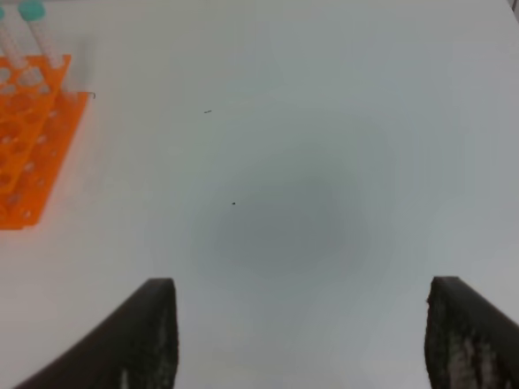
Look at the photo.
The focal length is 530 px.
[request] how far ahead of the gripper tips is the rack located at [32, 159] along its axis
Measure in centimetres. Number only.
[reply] 33.4
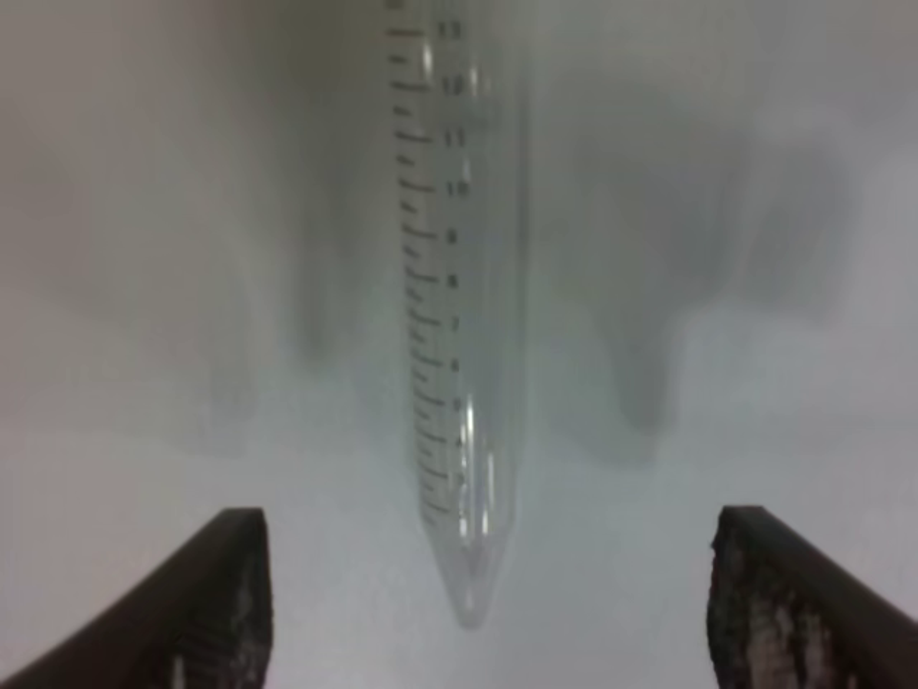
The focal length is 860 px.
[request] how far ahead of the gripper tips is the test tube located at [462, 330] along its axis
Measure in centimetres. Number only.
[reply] 4.0
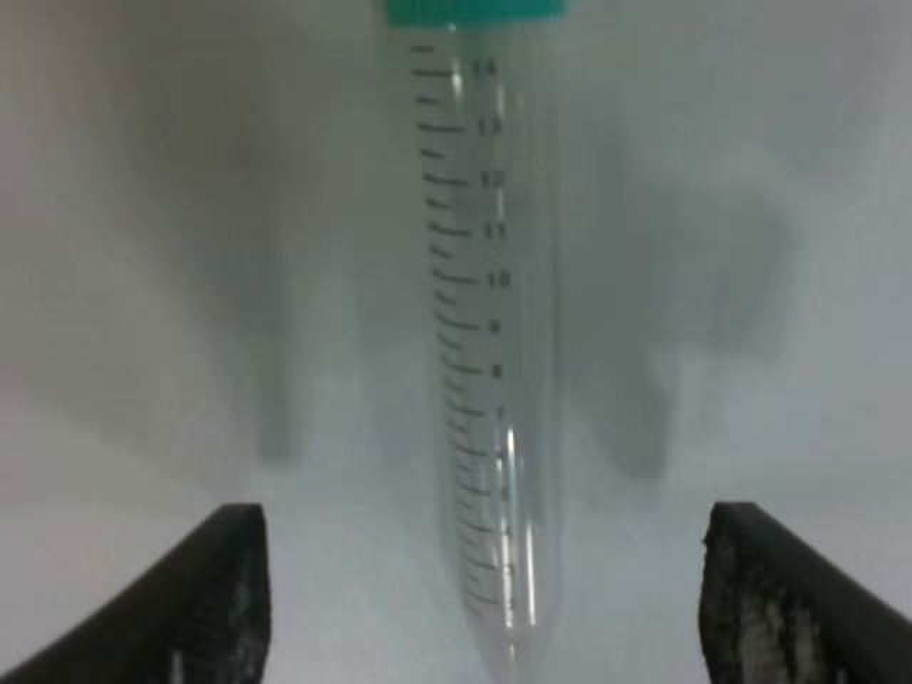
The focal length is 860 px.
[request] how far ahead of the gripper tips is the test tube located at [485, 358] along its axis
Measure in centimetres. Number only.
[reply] 2.9
